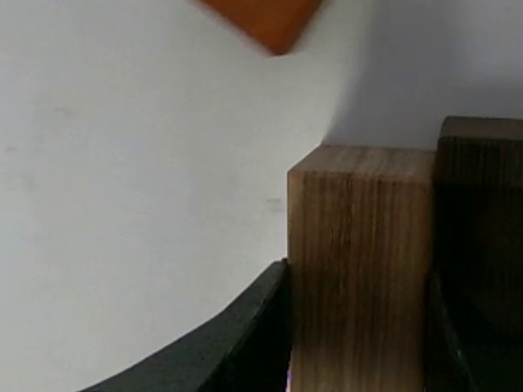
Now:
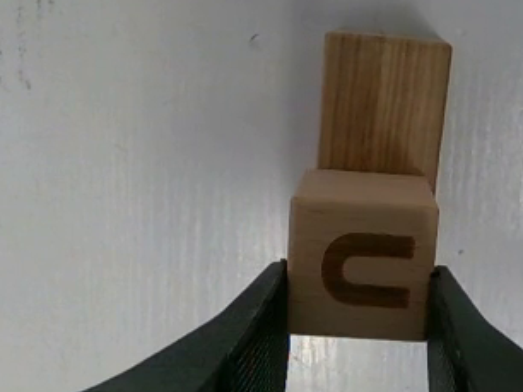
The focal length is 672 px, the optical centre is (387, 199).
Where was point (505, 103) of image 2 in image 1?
out of view
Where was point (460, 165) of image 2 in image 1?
hidden
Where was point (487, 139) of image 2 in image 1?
hidden
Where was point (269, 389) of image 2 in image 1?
on the gripper
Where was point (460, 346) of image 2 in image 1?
on the gripper
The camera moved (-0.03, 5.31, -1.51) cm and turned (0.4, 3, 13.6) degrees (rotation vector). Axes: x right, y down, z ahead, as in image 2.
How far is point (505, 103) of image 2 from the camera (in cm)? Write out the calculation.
Match in image 1: out of view, so can't triangulate
Depth by eye ≈ 18.7 cm
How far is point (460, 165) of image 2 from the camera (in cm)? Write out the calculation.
Match in image 1: hidden, so can't triangulate
Depth by eye ≈ 19.2 cm
